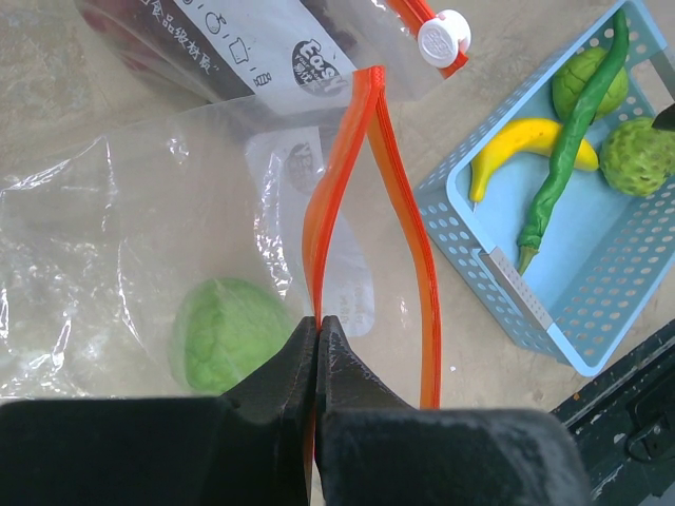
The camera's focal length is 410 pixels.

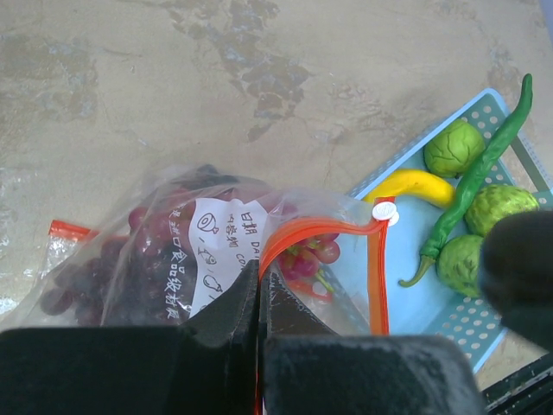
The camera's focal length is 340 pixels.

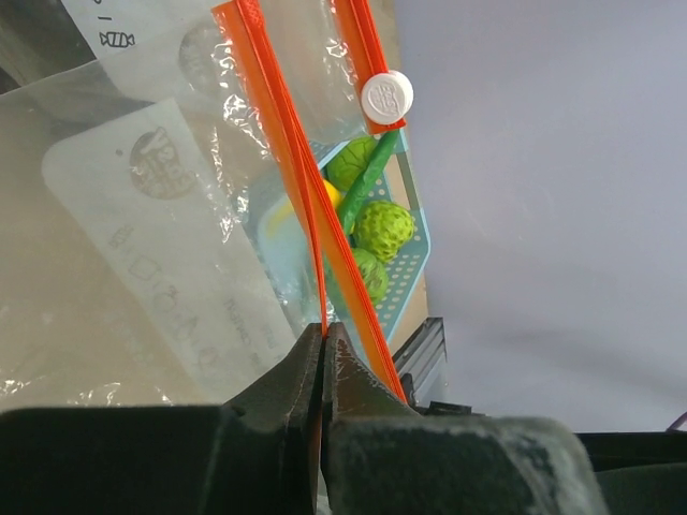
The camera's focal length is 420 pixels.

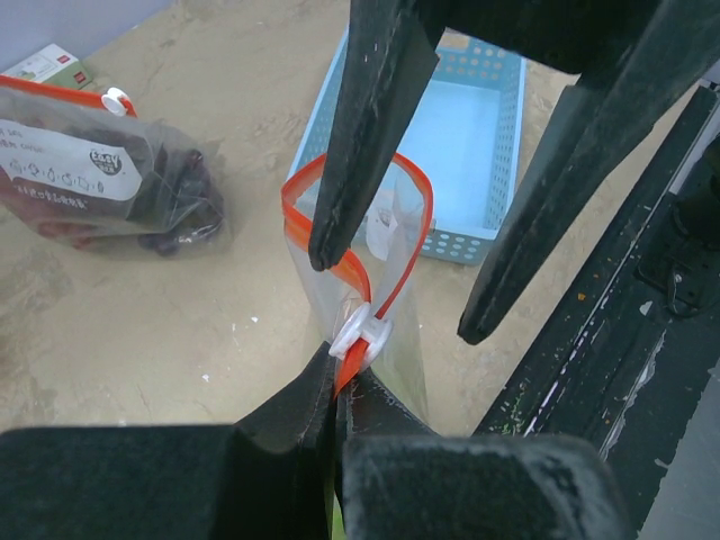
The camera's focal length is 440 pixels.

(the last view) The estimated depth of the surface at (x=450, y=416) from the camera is 39.9 cm.
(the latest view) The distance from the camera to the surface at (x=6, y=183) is 37.4 cm.
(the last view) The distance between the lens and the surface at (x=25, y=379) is 41.2 cm.
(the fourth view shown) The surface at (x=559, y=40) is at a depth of 10.6 cm.
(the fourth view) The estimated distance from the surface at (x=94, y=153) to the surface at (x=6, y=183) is 13.4 cm.
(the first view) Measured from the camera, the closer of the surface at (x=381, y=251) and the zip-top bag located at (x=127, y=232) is the zip-top bag located at (x=127, y=232).
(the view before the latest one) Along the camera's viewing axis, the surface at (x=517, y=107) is 69.0 cm out.
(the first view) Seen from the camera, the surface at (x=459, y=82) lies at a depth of 40.0 cm.
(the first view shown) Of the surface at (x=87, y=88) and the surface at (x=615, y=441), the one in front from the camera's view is the surface at (x=87, y=88).
